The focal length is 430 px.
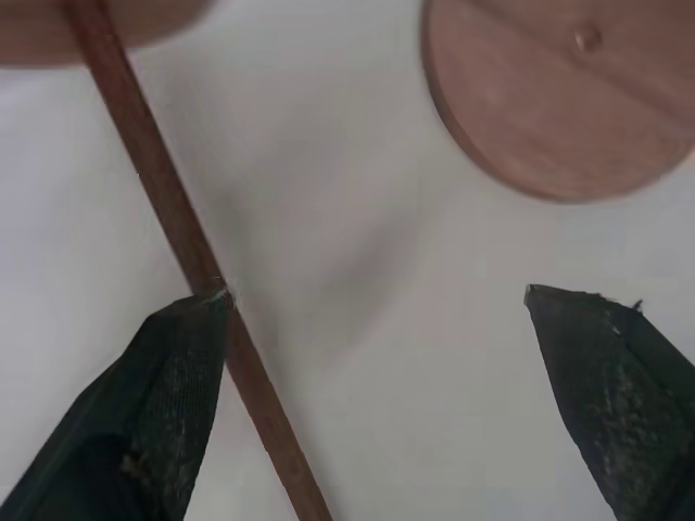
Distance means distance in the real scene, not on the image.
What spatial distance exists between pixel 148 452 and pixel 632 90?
0.742ft

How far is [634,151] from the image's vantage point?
0.623ft

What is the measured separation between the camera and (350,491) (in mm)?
185

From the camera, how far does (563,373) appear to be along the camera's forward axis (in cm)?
8.6

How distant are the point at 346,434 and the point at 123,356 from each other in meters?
0.138

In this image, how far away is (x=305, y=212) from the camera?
7.20 inches

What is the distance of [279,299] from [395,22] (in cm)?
13.0

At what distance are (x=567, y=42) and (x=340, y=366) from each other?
0.172m

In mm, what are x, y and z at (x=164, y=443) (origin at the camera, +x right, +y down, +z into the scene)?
(-28, 28, 65)

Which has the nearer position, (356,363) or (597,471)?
(597,471)

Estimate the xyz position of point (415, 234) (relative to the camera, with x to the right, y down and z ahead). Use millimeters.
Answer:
(30, -12, 189)

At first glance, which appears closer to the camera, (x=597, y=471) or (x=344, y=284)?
(x=597, y=471)

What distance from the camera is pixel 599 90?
18.6 cm

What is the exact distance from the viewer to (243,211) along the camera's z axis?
0.179m

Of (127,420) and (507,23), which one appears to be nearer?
(127,420)

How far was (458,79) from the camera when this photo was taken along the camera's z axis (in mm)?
179

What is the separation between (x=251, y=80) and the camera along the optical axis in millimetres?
175

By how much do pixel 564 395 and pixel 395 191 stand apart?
0.119m

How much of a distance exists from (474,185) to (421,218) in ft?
0.093

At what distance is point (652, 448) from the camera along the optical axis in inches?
2.42

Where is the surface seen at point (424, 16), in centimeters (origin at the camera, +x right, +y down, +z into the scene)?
(3.2, -10.4, 17.8)
